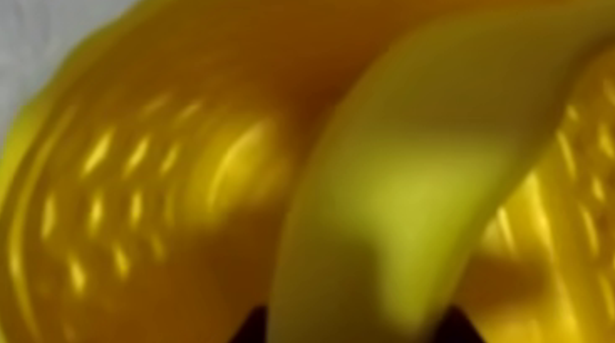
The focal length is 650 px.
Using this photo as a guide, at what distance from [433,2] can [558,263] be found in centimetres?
11.4

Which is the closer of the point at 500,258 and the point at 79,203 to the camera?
the point at 79,203

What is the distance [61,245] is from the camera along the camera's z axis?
0.510ft

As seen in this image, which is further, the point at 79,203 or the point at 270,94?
the point at 270,94

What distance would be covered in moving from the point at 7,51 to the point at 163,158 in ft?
0.331

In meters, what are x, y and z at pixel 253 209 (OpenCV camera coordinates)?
(-0.018, 0.013, 0.224)

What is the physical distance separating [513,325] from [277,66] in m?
0.126

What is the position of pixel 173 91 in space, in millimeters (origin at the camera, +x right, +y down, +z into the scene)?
(-36, -22, 173)

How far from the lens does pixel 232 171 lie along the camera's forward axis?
22.2 centimetres

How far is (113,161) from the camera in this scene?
0.567 feet

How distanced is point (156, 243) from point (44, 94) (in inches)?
2.94

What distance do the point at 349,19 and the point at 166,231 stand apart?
0.087m

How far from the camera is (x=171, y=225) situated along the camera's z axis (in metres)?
0.205

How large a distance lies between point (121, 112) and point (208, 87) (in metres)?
0.031

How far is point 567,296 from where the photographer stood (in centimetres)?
22.5

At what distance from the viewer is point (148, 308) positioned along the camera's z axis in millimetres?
184

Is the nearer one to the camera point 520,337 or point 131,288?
point 131,288

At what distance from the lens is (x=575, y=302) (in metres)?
0.224

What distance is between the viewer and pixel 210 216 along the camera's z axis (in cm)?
22.0

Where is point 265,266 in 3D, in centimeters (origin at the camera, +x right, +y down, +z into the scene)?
(-1.5, 3.3, 22.5)

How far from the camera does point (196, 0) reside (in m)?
0.137
